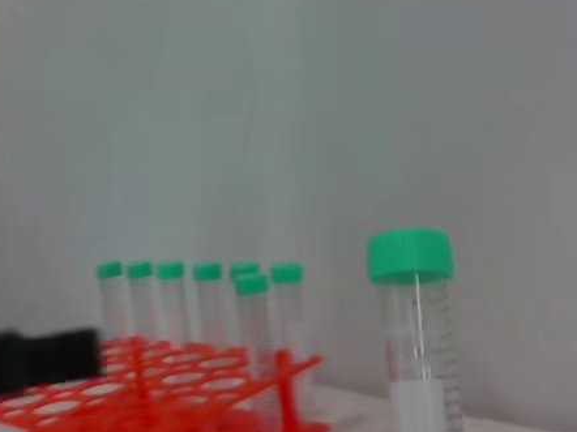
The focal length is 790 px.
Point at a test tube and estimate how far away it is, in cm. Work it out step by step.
Location: (137, 270)
Edges: (138, 261), (144, 339)
Apparent size = √((144 - 138)² + (339 - 261)²) = 78 px
Actual size ≈ 6.5 cm
Distance = focal length · actual size / apparent size = 790 · 6.5 / 78 = 65.8 cm
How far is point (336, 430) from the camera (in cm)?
56.5
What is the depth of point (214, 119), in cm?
71.0
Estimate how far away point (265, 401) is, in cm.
50.8
